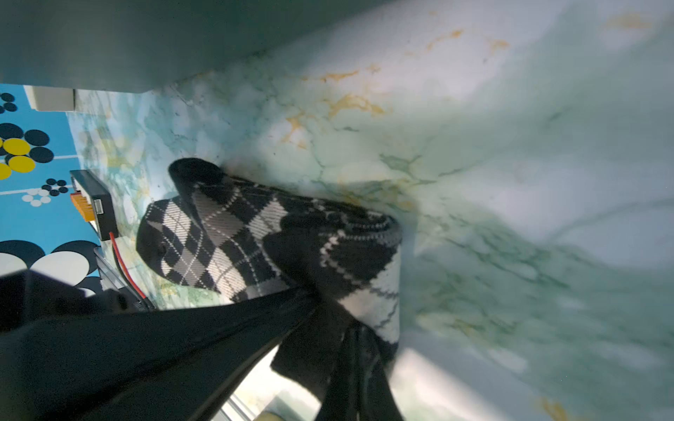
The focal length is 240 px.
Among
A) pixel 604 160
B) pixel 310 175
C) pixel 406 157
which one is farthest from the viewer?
pixel 310 175

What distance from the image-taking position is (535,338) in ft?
0.236

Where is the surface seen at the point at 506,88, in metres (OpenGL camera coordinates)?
(0.041, 0.030, -0.064)

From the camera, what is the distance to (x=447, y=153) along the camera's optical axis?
7.6 centimetres

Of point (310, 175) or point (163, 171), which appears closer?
point (310, 175)

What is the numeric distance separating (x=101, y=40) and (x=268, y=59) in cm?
6.0

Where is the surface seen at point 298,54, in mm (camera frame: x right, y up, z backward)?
(-25, 61, -102)

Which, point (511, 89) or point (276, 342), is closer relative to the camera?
point (511, 89)

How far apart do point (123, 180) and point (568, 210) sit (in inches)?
16.53

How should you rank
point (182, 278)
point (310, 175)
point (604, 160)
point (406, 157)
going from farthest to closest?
1. point (182, 278)
2. point (310, 175)
3. point (406, 157)
4. point (604, 160)

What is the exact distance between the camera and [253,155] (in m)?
0.133

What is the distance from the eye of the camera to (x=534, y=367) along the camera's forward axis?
7.3 cm

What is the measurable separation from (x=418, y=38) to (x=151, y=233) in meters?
0.260

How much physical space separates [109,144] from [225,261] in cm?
28.6

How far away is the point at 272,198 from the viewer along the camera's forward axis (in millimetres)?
116

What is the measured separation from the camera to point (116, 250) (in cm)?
33.8

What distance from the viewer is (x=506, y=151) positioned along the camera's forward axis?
6.7cm

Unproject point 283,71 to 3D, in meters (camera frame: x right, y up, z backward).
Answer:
(-0.033, 0.058, -0.108)

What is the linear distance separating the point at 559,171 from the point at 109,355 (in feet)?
0.411

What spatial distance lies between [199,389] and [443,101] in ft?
0.352

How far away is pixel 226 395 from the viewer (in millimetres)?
96

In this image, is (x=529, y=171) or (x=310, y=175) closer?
(x=529, y=171)

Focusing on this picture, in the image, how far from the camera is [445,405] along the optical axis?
0.094 metres
